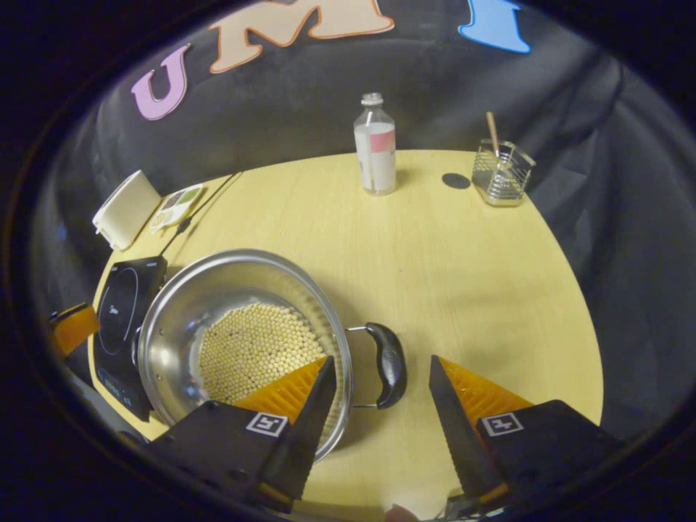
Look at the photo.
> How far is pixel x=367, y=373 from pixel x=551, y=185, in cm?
~78.3 cm
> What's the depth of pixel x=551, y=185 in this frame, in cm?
~48.5 cm
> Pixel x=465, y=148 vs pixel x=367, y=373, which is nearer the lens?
Pixel x=367, y=373
